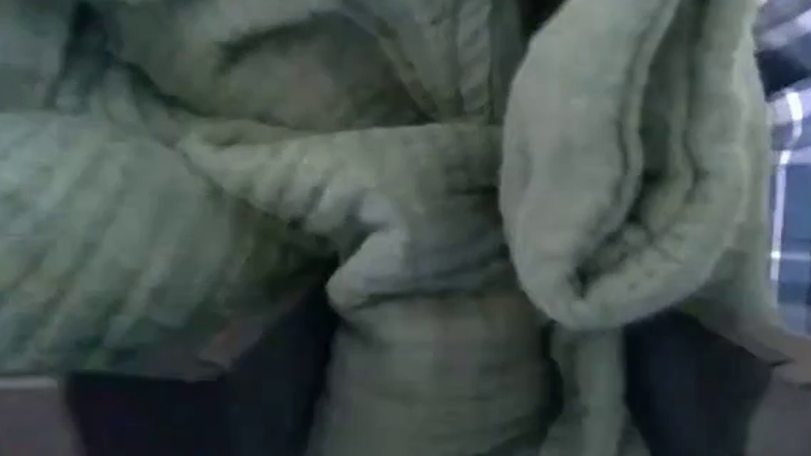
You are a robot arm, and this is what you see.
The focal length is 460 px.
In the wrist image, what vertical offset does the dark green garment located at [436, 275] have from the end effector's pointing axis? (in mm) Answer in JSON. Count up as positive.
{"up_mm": 14}
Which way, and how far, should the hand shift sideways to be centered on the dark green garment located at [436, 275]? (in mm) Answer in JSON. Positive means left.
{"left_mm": 8}
